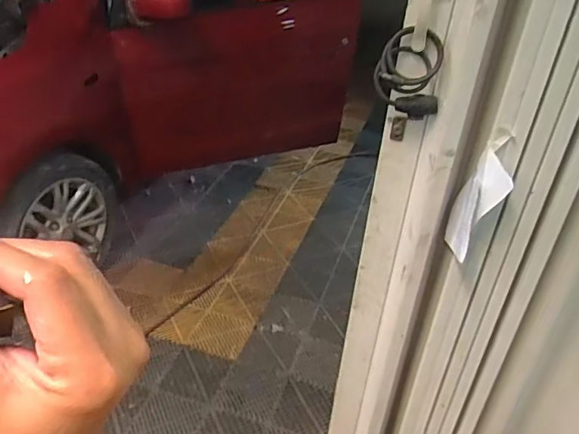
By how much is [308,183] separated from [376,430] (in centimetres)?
151.7

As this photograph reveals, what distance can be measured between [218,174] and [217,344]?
938 millimetres

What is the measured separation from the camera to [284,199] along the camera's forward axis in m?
2.45

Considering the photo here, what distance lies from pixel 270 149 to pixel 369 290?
54.95 inches

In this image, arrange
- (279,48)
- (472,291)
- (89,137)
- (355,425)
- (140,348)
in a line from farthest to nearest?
(279,48) → (89,137) → (355,425) → (472,291) → (140,348)

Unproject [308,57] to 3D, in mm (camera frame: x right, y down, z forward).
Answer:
(73, -602, 2009)

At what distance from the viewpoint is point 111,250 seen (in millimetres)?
2007

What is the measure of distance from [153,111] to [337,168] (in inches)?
35.54

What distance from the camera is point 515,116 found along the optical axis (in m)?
0.70

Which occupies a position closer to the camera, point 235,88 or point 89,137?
point 89,137

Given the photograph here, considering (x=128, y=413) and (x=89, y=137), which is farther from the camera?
(x=89, y=137)

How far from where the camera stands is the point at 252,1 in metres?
2.04

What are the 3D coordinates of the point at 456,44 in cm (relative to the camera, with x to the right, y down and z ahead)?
(21.9, -22.6, 69.9)

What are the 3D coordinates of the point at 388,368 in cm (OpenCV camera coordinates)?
(20.3, 30.9, 108.2)

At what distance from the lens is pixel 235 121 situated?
2295 mm

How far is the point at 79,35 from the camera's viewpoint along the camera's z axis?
5.232 feet

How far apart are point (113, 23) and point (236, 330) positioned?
1.09 metres

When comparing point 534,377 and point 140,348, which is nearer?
point 140,348

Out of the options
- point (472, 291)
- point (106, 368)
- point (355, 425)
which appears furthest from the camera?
point (355, 425)

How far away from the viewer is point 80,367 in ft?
0.69

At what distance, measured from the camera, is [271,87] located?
2.13m

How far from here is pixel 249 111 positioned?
223.7cm

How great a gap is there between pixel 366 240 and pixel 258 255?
3.926 feet
